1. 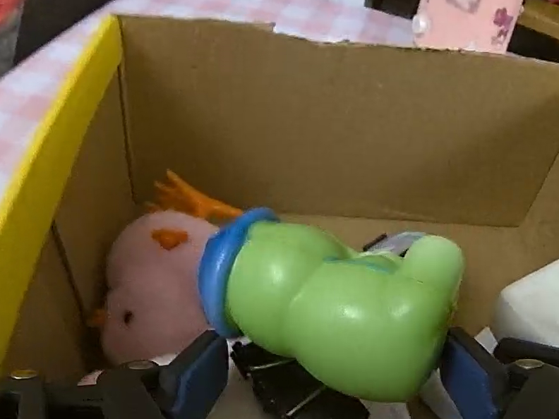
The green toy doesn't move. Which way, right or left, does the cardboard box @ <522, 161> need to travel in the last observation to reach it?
left
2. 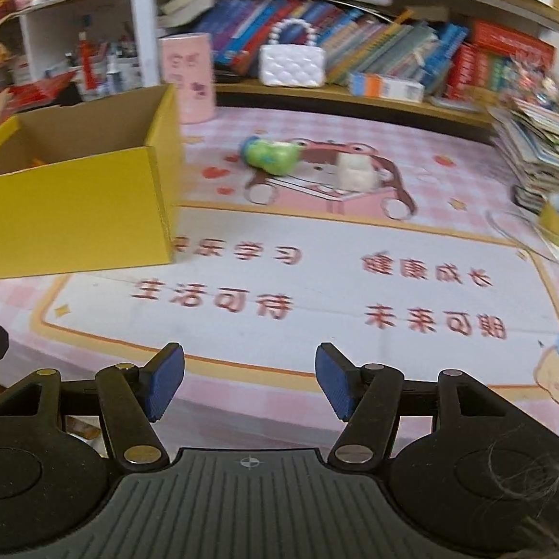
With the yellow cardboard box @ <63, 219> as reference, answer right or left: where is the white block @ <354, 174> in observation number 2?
right
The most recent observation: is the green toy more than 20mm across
yes
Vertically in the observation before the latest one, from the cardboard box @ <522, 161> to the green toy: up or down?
down
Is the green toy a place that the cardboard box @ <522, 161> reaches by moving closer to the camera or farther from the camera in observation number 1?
closer
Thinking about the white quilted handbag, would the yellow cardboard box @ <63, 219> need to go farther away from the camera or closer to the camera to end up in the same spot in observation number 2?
farther
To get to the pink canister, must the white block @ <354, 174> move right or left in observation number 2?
left
